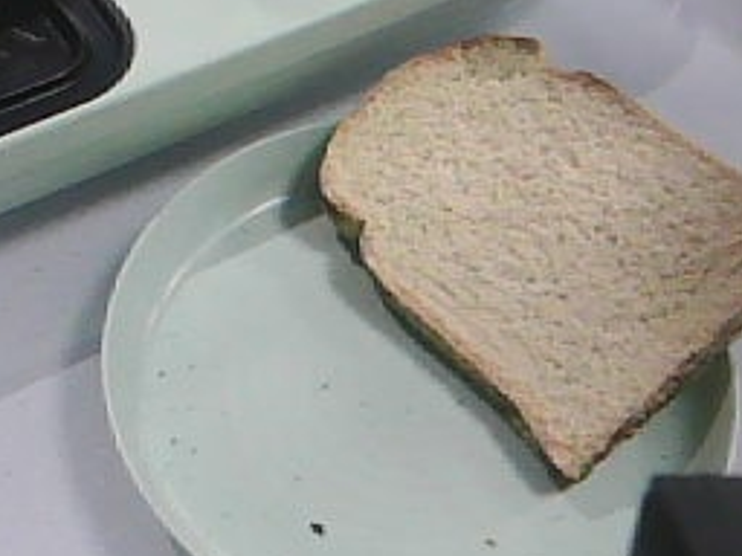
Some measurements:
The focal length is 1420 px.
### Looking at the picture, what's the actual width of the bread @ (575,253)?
13.6 cm

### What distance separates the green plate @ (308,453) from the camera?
41.4 cm

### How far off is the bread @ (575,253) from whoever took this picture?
43.9 cm

